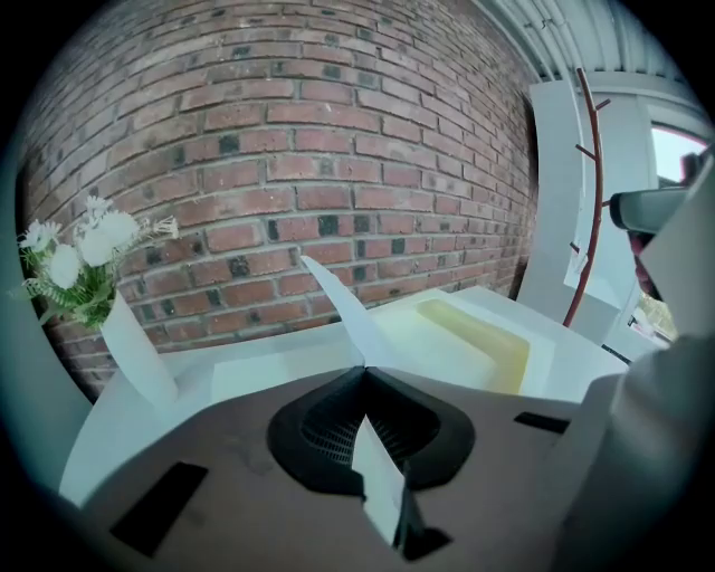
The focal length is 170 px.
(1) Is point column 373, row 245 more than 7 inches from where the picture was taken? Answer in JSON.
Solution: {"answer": true}
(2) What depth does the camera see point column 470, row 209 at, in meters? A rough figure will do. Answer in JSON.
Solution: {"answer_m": 0.48}
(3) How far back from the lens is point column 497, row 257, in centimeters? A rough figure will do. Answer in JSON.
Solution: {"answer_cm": 66}
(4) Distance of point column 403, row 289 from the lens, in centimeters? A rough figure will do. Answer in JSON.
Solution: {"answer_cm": 48}
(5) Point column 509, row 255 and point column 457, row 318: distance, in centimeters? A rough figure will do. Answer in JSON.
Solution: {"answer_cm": 73}
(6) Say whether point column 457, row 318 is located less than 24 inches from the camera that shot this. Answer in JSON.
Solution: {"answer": true}
